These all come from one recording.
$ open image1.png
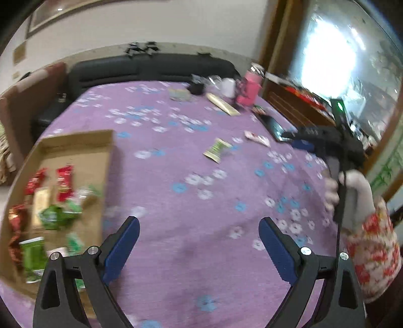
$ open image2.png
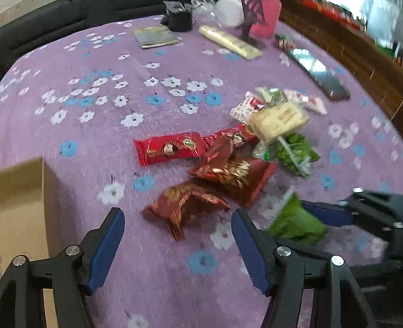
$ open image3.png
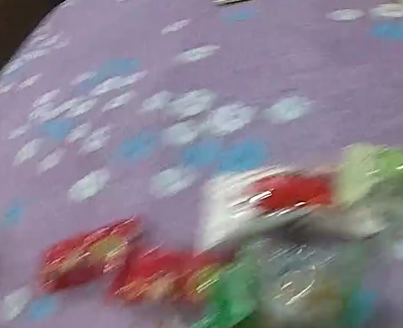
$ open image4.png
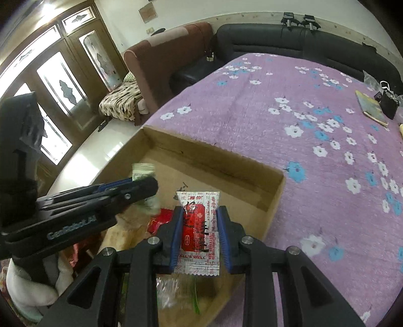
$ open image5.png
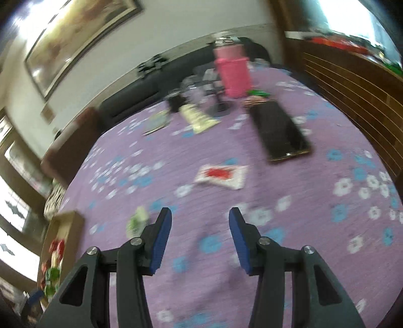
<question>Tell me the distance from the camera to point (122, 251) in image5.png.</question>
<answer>0.065 meters</answer>
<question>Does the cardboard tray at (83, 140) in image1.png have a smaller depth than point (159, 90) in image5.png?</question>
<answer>yes</answer>
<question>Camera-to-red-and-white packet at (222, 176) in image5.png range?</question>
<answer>0.223 meters</answer>
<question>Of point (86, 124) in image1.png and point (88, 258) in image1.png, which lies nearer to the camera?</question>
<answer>point (88, 258) in image1.png</answer>
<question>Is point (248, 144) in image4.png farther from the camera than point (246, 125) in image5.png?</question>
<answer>no</answer>
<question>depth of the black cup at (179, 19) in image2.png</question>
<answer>0.364 meters</answer>
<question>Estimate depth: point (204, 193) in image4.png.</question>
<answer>0.129 meters</answer>
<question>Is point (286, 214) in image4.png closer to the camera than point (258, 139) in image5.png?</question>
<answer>yes</answer>
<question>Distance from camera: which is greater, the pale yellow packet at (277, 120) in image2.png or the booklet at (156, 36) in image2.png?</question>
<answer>the booklet</answer>
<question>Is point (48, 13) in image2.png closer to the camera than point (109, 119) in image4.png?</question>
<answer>yes</answer>
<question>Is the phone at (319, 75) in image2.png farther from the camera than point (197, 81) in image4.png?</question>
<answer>no</answer>
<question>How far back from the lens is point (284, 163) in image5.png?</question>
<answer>0.200 meters</answer>
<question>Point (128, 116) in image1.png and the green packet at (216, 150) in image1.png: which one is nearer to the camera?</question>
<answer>the green packet at (216, 150) in image1.png</answer>
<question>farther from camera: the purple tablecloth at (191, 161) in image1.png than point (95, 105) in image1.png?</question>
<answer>no</answer>
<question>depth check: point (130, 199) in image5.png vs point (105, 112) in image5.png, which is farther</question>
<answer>point (105, 112) in image5.png</answer>
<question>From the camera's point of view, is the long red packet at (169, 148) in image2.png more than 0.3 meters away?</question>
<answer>no</answer>
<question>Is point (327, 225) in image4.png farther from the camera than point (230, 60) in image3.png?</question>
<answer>no</answer>
